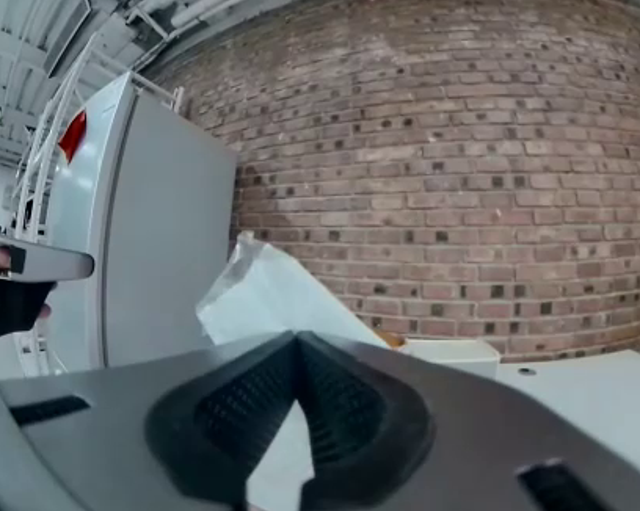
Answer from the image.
Tell me how far into the scene the spot at pixel <446, 27> sits, measured from the camera. Answer in a sentence. It's about 68.0 centimeters away.
Which is further off, the spot at pixel <176, 300> or the spot at pixel <173, 143>? Answer in a sentence. The spot at pixel <176, 300> is further.
i need the depth for the spot at pixel <221, 119>
Answer in a sentence. Its depth is about 103.9 centimeters.
how far between the spot at pixel <176, 300> and the spot at pixel <427, 33>
Answer in a sentence. My estimate is 144.7 centimeters.
